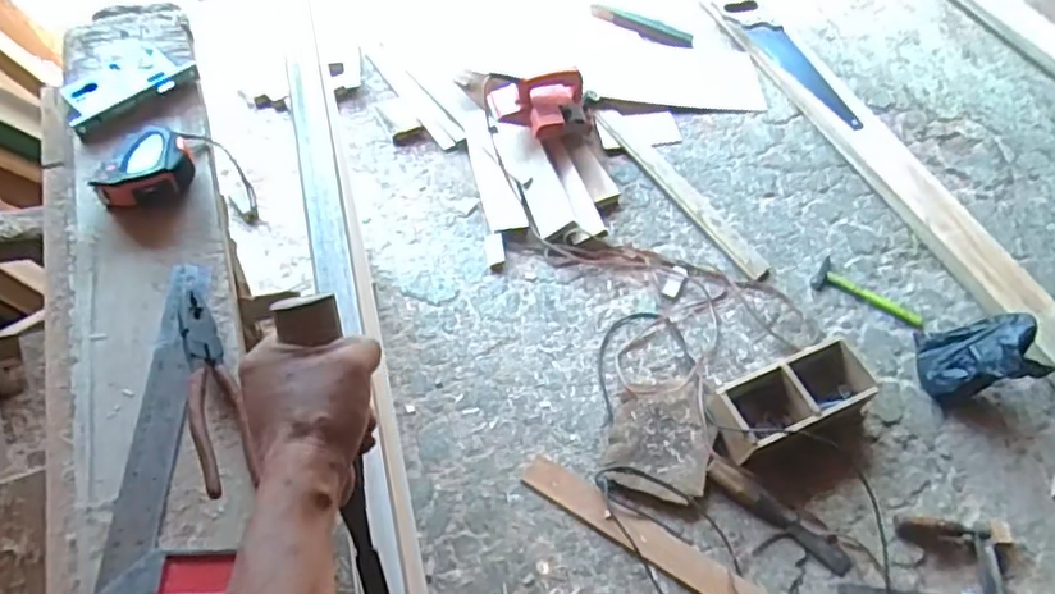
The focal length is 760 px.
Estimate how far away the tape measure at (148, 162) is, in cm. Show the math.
Edge pixels: (104, 205), (182, 137)
Actual size across the view ≈ 10.2 cm
Apparent size = √((182 - 104)² + (205 - 137)²) = 103 px
Depth = focal length × actual size / apparent size = 760 × 10.2 / 103 = 75.3 cm
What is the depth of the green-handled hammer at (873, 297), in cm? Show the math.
Edge pixels: (820, 264), (921, 330)
Actual size across the view ≈ 25.5 cm
Apparent size = √((921 - 820)² + (330 - 264)²) = 121 px
Depth = focal length × actual size / apparent size = 760 × 25.5 / 121 = 160.2 cm
